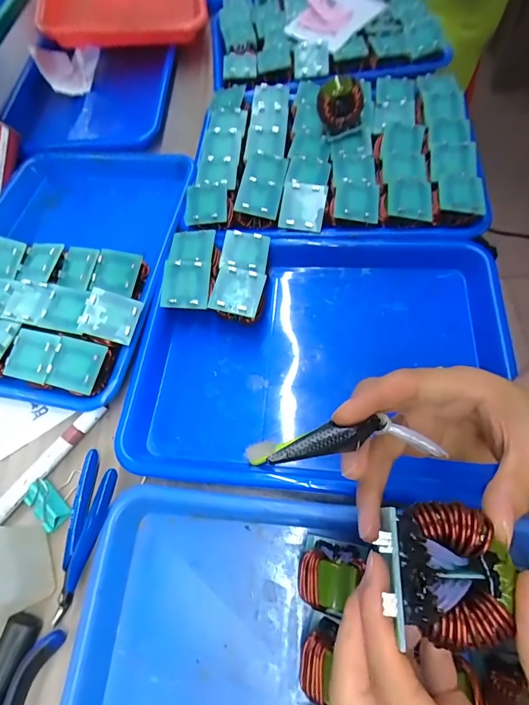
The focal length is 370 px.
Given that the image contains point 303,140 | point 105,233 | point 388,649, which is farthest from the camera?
point 105,233

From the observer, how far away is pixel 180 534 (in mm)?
295

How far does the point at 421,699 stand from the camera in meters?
0.120

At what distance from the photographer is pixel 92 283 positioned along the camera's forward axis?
37.2 centimetres

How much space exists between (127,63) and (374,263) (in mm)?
666

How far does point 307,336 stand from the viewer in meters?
0.369

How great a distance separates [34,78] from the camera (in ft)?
1.985

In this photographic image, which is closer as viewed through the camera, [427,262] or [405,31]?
[427,262]

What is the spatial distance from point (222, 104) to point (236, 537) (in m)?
0.506

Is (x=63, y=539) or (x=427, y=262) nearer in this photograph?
(x=63, y=539)

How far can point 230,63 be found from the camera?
54.2 cm

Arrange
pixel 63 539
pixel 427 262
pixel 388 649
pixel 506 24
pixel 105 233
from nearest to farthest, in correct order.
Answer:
1. pixel 388 649
2. pixel 63 539
3. pixel 427 262
4. pixel 105 233
5. pixel 506 24

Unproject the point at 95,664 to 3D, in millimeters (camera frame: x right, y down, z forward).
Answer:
(-114, 210, 250)

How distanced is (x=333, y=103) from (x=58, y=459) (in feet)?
1.545

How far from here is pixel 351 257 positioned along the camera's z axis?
1.273 ft

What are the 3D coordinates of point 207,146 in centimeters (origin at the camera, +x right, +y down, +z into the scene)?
(-7.1, -25.5, 45.8)

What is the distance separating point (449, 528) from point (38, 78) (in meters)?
0.819

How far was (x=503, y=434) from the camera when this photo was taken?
6.75 inches

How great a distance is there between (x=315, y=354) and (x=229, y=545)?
18.2cm

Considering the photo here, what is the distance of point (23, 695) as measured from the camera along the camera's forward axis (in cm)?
26.1

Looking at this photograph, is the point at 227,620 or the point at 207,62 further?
the point at 207,62

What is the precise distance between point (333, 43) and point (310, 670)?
0.913 meters

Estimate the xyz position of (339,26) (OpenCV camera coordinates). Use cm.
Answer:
(12.7, -55.4, 63.1)
